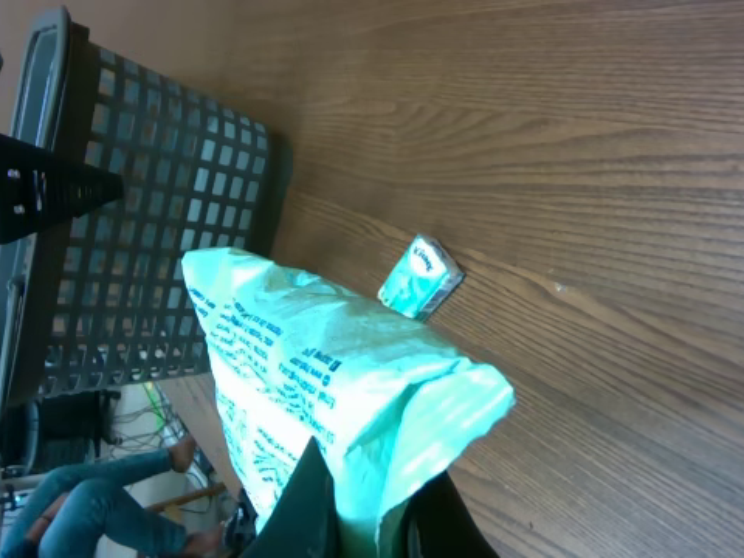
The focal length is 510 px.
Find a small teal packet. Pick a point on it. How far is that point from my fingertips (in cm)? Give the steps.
Where the fingertips would meet: at (386, 461), depth ≈ 9.5 cm
Small teal packet: at (425, 278), depth ≈ 43.3 cm
Forward = object depth − fingertip depth = 43.3 − 9.5 = 33.8 cm
Right of the fingertips ≈ 3.2 cm
Down from the fingertips ≈ -3.4 cm
Total distance = √(forward² + right² + down²) = √(33.8² + 3.2² + (-3.4)²) = 34.1 cm
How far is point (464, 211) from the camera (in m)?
0.446
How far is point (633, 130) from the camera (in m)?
0.346
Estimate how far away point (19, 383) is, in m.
0.500
